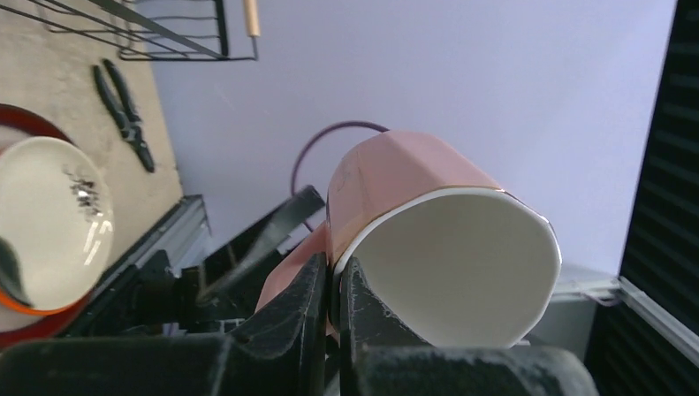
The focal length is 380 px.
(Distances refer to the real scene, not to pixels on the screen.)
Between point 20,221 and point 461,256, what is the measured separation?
35.7 cm

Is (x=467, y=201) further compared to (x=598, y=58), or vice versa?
(x=598, y=58)

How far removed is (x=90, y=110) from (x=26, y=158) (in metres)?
0.186

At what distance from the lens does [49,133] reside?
1.186ft

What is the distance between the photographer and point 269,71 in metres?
0.708

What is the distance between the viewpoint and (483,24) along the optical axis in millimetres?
679

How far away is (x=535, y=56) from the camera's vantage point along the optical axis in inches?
27.60

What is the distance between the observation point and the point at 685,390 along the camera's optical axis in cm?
218.1

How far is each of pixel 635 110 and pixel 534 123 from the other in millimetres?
203

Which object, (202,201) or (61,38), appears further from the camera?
(202,201)

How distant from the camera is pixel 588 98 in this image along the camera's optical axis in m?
0.728

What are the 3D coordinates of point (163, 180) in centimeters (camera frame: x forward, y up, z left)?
(65.5, 2.9, 31.8)

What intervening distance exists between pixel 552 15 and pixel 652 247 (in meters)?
2.245

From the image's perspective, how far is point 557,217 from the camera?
2.681ft

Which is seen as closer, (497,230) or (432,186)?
(432,186)

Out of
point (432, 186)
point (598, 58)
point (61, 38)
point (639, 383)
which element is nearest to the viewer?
point (432, 186)

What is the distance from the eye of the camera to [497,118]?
74.2 centimetres

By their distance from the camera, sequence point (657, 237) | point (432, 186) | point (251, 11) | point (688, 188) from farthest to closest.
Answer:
point (657, 237), point (688, 188), point (251, 11), point (432, 186)

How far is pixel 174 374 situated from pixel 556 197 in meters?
0.895

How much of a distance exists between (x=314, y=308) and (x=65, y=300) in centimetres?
36.3

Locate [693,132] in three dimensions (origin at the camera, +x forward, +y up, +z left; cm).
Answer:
(192.1, 34.0, -177.8)

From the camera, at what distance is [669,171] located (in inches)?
82.08

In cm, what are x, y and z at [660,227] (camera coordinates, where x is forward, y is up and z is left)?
(218.4, -17.4, -182.6)
